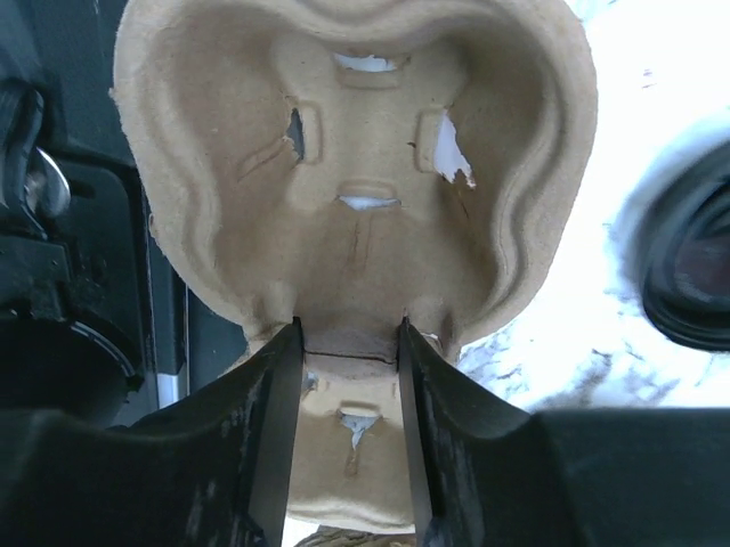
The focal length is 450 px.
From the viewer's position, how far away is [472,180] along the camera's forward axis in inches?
4.92

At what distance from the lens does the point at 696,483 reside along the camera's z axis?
30 millimetres

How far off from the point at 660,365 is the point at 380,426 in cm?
13.7

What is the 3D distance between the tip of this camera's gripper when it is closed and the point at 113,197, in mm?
100

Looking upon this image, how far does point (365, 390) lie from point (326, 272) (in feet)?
0.148

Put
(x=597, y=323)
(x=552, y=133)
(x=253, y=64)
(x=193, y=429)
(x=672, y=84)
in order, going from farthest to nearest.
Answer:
1. (x=597, y=323)
2. (x=672, y=84)
3. (x=253, y=64)
4. (x=552, y=133)
5. (x=193, y=429)

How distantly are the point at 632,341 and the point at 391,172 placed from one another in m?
0.136

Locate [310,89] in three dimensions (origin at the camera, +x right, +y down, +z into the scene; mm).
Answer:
(-16, -54, 128)

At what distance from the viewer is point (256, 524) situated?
0.273ft

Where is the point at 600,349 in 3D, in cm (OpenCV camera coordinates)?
(10.4, 3.3, 19.9)

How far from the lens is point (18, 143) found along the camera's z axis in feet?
0.490

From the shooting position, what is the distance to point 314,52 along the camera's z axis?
4.67 inches

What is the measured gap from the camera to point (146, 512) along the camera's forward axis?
5.0 centimetres

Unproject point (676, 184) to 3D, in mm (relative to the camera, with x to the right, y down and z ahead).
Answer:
(104, -31, 148)

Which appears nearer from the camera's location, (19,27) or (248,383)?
(248,383)

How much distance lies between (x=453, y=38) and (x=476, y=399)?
82 millimetres

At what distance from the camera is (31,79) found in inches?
5.55

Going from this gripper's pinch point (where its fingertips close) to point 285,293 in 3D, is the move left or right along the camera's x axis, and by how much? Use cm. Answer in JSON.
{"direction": "left", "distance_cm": 1.9}

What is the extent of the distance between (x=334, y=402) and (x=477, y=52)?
0.391 feet

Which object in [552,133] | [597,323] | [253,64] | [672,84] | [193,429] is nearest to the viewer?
[193,429]

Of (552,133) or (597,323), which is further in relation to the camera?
(597,323)

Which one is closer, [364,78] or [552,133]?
[552,133]

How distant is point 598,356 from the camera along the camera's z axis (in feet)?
0.661

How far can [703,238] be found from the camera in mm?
157

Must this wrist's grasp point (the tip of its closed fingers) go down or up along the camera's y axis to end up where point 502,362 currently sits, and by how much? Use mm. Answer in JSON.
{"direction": "down", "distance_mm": 21}

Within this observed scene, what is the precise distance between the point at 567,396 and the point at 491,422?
0.171 metres

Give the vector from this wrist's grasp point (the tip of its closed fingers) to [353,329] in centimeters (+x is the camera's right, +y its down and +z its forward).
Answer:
(0.2, -0.3, -1.3)
